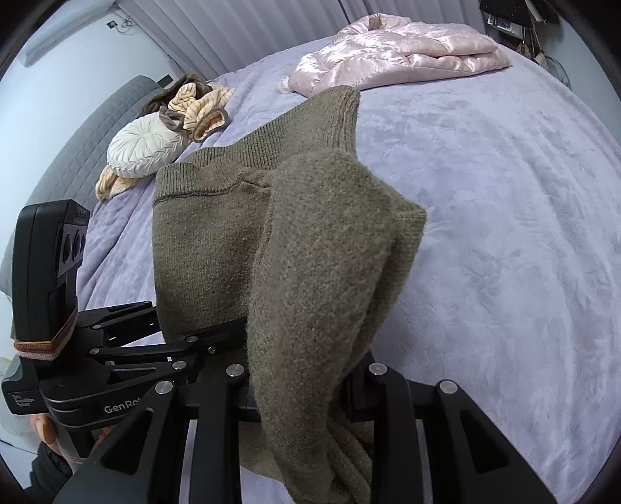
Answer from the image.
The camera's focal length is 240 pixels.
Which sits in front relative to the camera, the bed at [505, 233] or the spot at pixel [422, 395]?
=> The spot at pixel [422, 395] sits closer.
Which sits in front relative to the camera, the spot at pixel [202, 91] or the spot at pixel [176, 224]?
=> The spot at pixel [176, 224] sits closer.
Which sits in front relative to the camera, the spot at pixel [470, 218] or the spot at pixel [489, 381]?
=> The spot at pixel [489, 381] sits closer.
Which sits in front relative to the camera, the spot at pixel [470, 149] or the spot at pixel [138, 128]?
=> The spot at pixel [470, 149] sits closer.
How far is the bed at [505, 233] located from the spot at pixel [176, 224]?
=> About 29.8 centimetres, straight-line.
